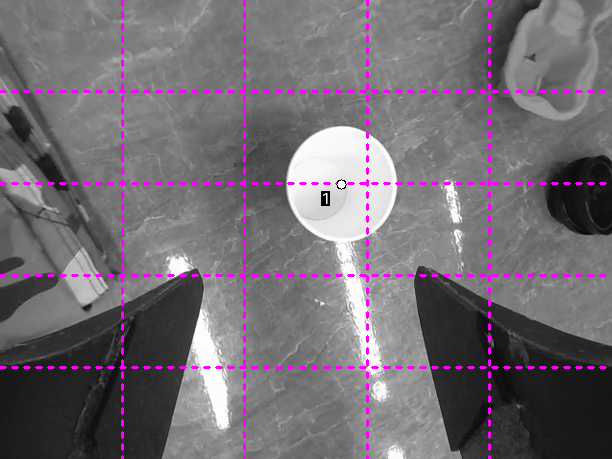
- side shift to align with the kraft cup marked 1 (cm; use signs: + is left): -3.3
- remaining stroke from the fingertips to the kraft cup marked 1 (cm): 19.9
